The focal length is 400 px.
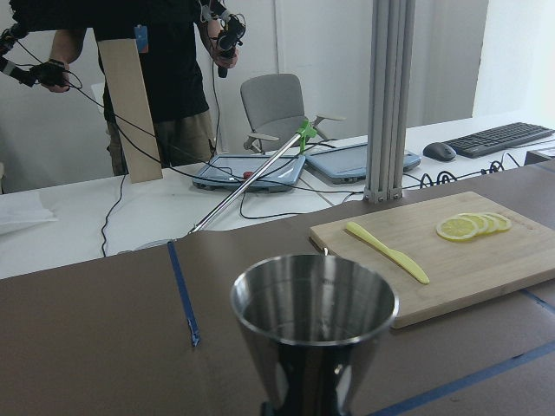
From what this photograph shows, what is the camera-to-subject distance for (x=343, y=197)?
1.030 meters

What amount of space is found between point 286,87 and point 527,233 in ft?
6.087

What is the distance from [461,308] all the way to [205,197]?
742 mm

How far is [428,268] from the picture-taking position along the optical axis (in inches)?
20.82

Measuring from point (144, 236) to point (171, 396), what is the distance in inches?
21.97

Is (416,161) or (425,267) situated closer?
(425,267)

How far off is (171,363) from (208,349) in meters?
0.041

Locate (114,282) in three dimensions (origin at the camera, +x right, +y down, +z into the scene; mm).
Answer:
(-229, 101, 567)

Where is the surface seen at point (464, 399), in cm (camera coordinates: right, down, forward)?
(17.2, 17.4, 37.1)

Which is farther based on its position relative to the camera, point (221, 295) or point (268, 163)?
point (268, 163)

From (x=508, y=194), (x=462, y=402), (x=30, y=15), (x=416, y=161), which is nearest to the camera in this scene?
(x=462, y=402)

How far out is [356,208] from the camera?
724 millimetres

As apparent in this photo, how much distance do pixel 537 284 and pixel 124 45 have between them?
40.93 inches

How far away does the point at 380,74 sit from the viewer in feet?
2.098

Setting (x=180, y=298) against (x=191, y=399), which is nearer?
(x=191, y=399)

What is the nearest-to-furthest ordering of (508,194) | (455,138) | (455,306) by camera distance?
(455,306)
(508,194)
(455,138)

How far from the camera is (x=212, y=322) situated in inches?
18.97

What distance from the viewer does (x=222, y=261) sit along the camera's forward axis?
60.0 cm

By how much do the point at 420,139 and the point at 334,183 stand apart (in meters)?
0.510

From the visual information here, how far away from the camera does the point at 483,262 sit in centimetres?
53.5

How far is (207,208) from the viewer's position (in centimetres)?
101.1

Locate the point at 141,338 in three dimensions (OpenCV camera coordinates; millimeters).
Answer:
(-157, 148, 466)

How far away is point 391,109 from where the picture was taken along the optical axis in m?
0.667
